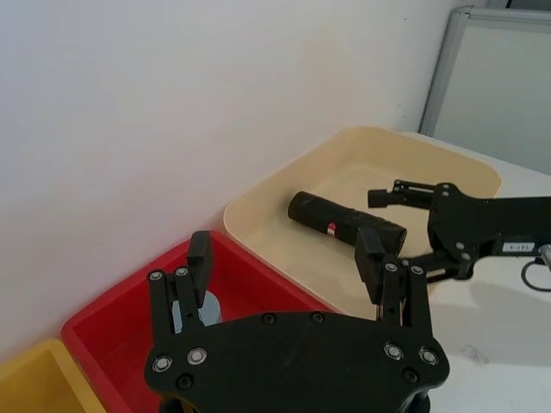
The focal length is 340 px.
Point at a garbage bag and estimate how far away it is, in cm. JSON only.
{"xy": [345, 225], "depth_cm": 49.2}
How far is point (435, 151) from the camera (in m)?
0.57
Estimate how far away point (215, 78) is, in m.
0.35
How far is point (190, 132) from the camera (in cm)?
35.1
